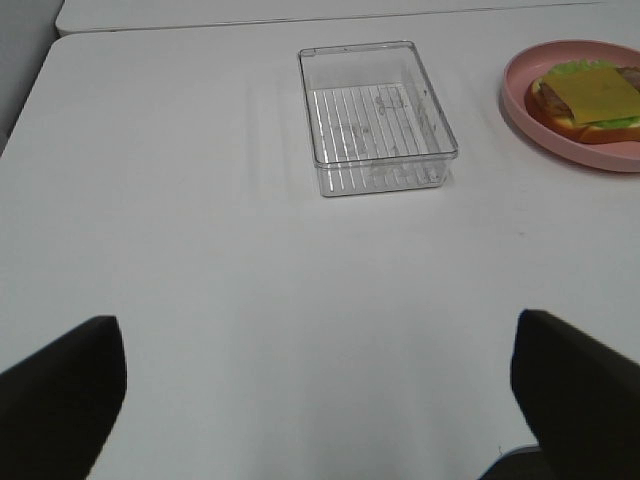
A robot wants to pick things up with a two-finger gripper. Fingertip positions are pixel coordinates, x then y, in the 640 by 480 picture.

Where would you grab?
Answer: [[400, 104], [440, 92]]

